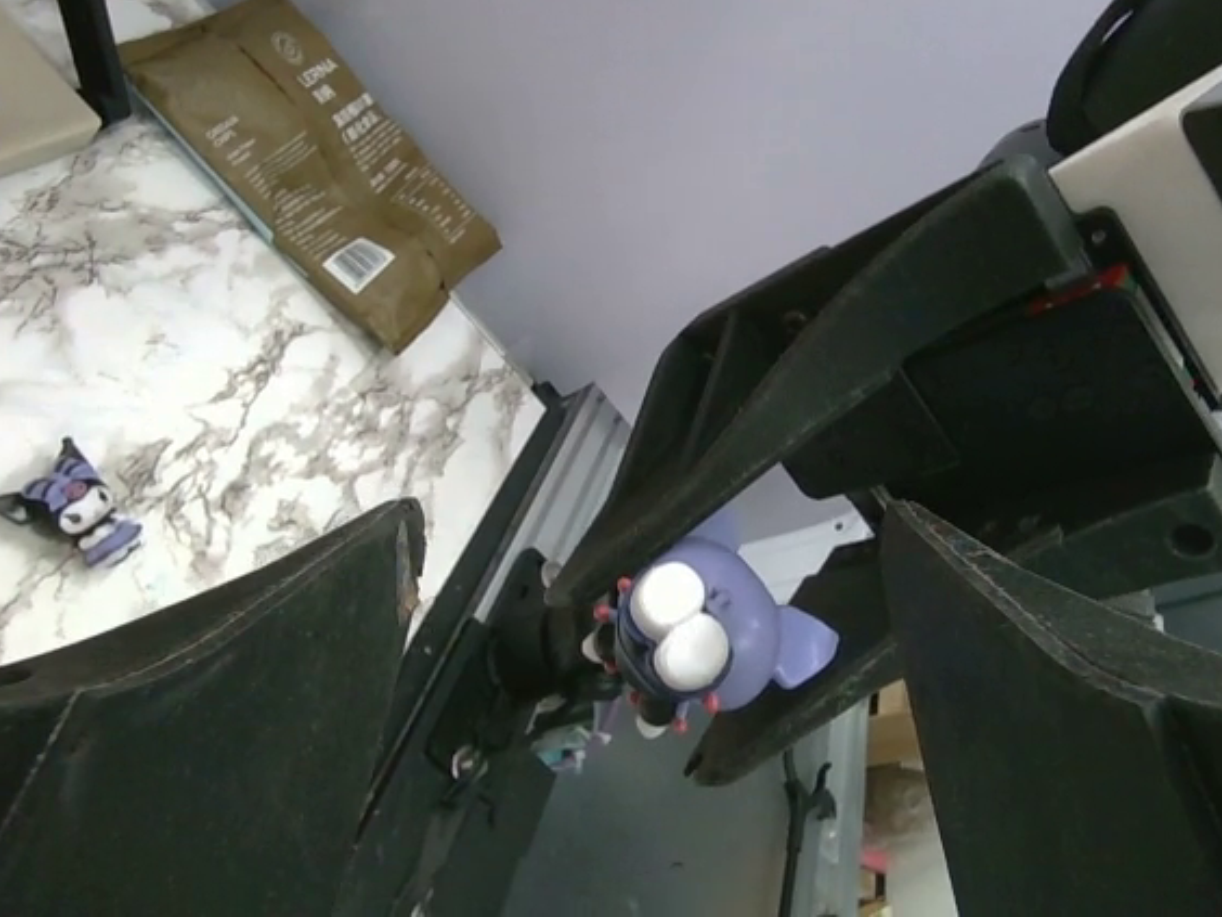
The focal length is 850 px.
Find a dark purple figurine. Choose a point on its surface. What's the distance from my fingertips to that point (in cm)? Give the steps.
Where the fingertips would meet: pixel (647, 514), depth ≈ 14.9 cm
Dark purple figurine: pixel (68, 504), depth ≈ 42.6 cm
Ahead = object depth − fingertip depth = 42.6 − 14.9 = 27.7 cm
Right of the fingertips ≈ -30.7 cm
Down from the fingertips ≈ 3.0 cm
Distance = √(ahead² + right² + down²) = √(27.7² + (-30.7)² + 3.0²) = 41.5 cm
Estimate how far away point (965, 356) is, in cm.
18.3
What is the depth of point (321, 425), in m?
0.605
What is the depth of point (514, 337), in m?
0.870
